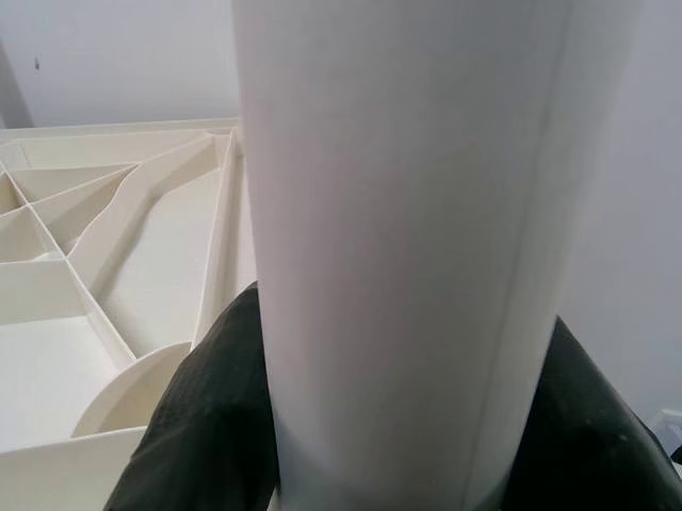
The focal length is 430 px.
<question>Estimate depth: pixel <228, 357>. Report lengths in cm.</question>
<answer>Around 6.1 centimetres.</answer>
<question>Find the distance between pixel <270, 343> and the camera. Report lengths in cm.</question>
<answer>Around 5.9 centimetres.</answer>
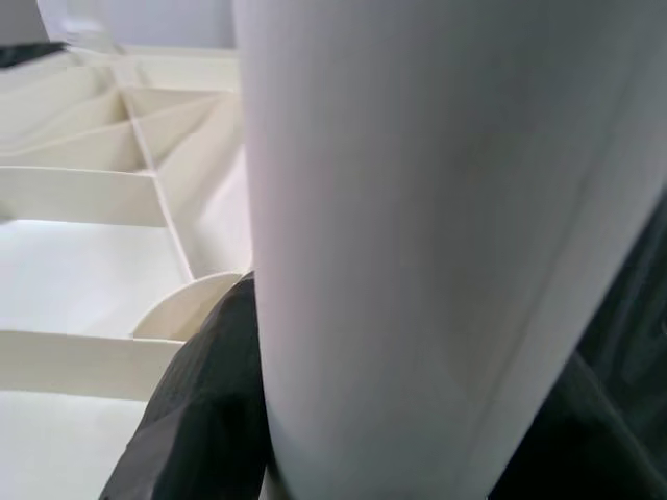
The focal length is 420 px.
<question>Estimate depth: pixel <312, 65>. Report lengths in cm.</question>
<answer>Around 5.0 centimetres.</answer>
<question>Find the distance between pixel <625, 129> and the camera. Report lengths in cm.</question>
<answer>Around 4.7 centimetres.</answer>
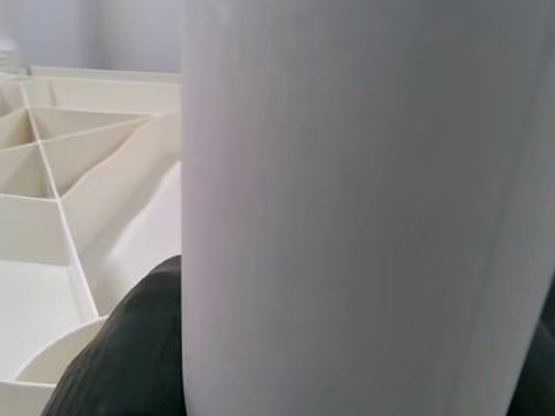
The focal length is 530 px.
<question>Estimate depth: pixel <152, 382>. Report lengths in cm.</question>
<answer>Around 5.6 centimetres.</answer>
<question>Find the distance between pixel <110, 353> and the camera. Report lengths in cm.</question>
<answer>Around 5.9 centimetres.</answer>
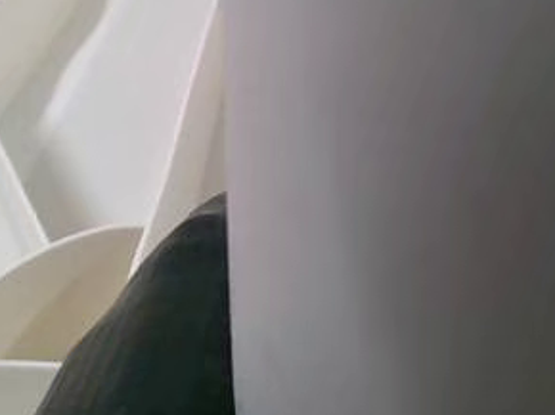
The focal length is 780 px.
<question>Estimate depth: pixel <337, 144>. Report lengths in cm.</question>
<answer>Around 5.8 centimetres.</answer>
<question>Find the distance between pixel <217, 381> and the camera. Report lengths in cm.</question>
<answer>Around 6.2 centimetres.</answer>
